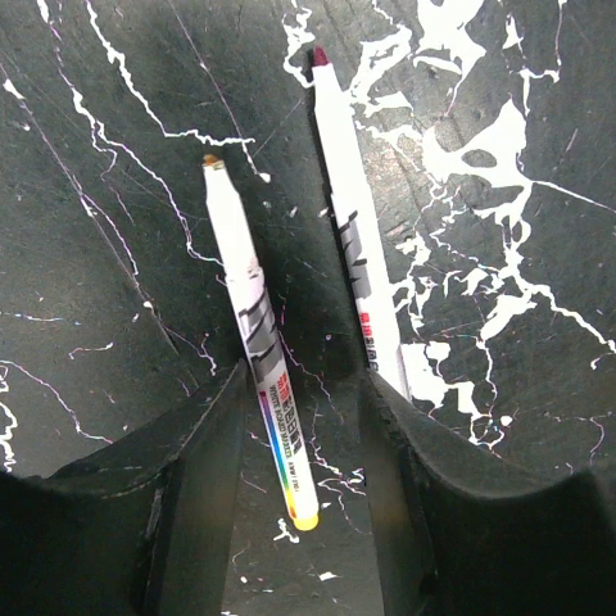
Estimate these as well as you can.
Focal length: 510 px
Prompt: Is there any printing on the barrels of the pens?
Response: Yes, there is printing.

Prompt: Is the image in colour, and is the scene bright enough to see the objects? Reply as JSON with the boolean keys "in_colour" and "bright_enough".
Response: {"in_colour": true, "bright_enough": true}

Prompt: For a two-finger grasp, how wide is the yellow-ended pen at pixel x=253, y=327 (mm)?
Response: Approximately 10 mm

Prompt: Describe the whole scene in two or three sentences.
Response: Two white marker pens lie on a black surface with white, marble-like veins. One has a yellow end and the other has a dark red tip. Two dark gripper fingers reach in from the bottom of the view.

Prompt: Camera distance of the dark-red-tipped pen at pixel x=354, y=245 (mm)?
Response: Approximately 128 mm

